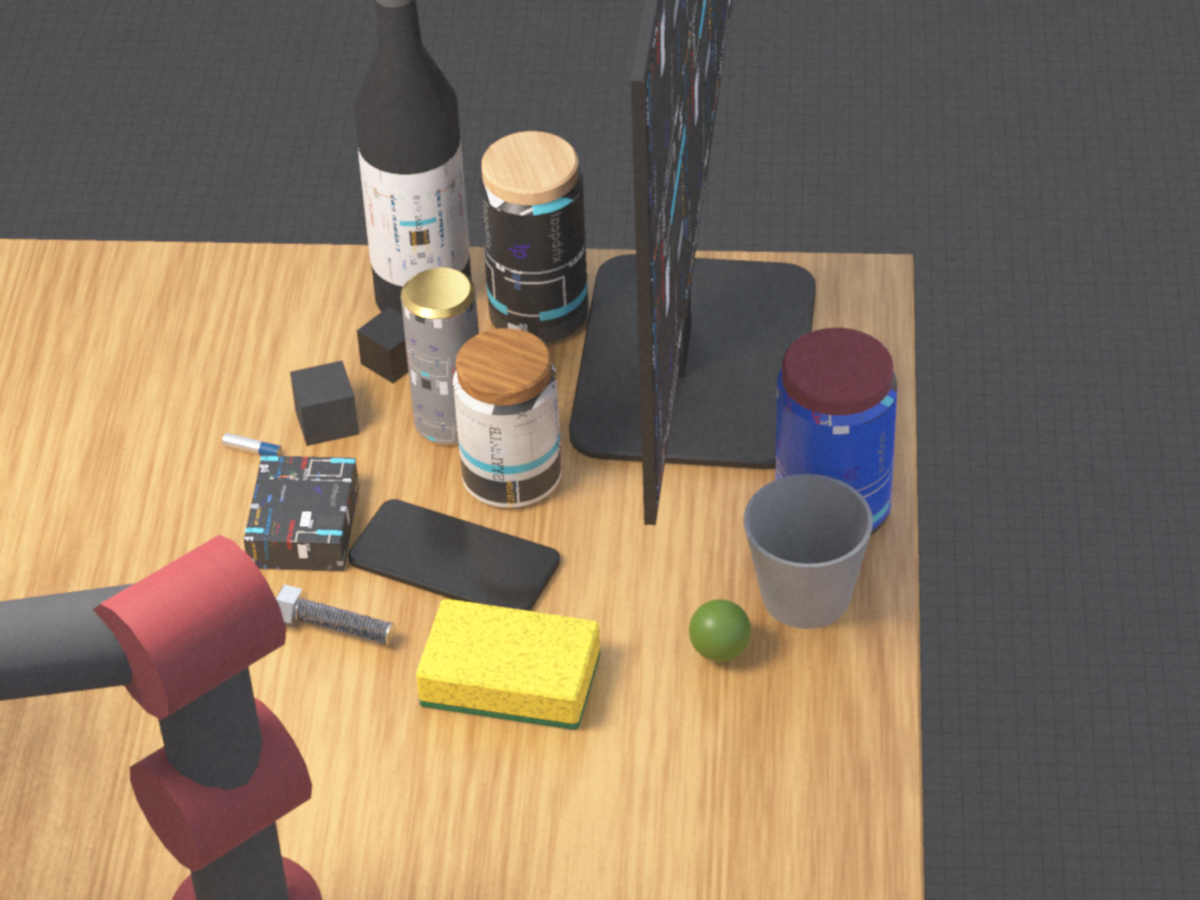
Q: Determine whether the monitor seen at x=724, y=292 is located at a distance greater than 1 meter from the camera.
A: yes
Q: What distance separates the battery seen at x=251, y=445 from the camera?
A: I'd estimate 2.26 meters.
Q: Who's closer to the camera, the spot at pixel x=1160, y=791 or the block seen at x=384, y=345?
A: The block seen at x=384, y=345, I think.
